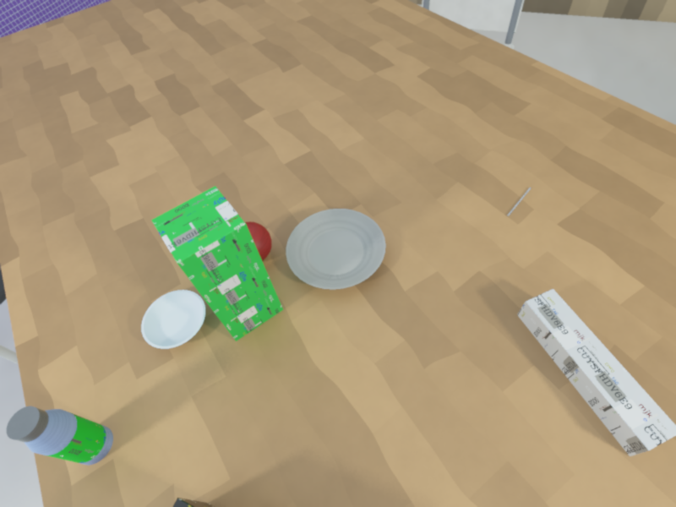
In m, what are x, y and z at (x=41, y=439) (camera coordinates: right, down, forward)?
(-0.287, 0.180, 0.380)

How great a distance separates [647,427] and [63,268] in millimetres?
799

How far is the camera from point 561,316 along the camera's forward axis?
1.532 ft

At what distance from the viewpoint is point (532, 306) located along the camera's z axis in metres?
0.478

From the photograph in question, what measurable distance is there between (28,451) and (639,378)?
176.9 cm

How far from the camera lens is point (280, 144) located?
759 millimetres

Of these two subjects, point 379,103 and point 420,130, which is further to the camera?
point 379,103

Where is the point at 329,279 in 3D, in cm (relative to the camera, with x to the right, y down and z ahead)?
(-1.3, 3.7, 55.8)

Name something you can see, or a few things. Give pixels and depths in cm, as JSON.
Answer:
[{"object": "plate", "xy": [335, 248], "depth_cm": 59.7}, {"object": "box", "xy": [596, 374], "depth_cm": 42.5}, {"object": "bowl", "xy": [173, 318], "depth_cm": 55.1}, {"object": "bottle", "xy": [61, 434], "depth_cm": 39.2}]

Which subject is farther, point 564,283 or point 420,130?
point 420,130

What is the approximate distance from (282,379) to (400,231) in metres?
0.281

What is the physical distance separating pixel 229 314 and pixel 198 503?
19.4cm

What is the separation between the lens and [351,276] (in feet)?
1.826

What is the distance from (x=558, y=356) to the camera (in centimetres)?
46.2

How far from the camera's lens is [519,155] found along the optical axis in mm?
684

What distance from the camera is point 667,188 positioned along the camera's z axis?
0.612 metres

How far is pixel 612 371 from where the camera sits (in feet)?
1.396

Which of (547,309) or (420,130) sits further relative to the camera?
(420,130)
